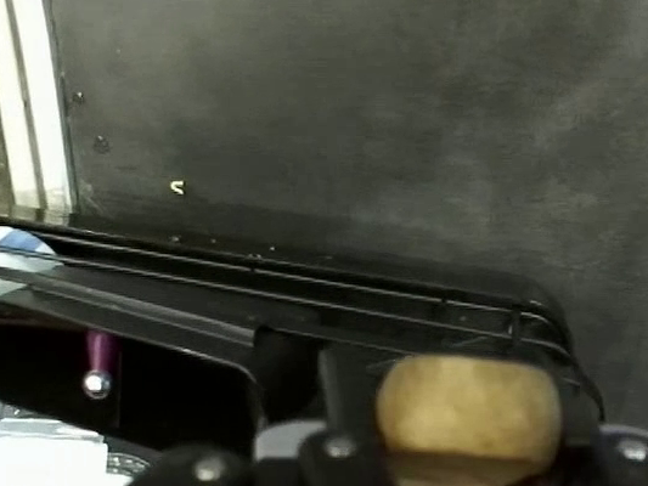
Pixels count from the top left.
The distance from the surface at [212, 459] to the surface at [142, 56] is 16.7 inches.
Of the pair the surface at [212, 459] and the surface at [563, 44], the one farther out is the surface at [563, 44].
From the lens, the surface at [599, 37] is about 17.9 inches away.
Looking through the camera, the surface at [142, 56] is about 20.2 inches away.
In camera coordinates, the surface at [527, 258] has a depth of 20.2 inches.
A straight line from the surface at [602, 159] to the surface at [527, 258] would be 2.7 inches long.
